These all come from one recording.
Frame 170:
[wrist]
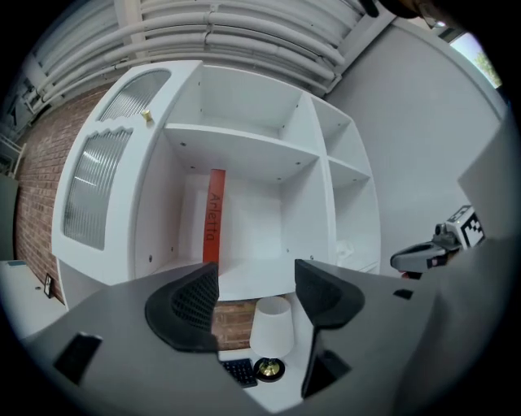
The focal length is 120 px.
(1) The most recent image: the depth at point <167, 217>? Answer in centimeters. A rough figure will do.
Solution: Around 28 cm.
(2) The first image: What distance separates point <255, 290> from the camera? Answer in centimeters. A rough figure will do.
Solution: Around 20 cm.
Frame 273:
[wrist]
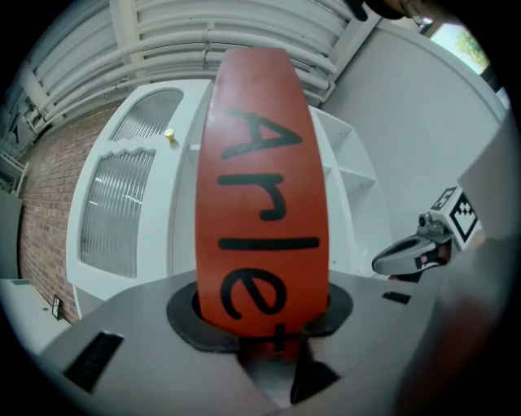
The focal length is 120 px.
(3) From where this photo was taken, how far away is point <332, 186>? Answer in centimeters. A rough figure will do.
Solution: Around 33 cm.
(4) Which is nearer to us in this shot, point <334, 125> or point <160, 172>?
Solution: Point <160, 172>.
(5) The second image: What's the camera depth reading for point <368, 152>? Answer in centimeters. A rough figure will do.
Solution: Around 67 cm.
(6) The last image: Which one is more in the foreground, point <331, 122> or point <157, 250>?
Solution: Point <157, 250>.
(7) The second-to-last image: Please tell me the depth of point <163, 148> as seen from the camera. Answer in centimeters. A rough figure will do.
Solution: Around 22 cm.
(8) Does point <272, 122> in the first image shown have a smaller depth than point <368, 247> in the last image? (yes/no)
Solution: No.
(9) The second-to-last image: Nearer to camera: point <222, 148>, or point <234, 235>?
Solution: Point <222, 148>.
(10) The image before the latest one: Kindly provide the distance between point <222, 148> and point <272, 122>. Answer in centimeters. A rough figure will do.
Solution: Around 39 cm.
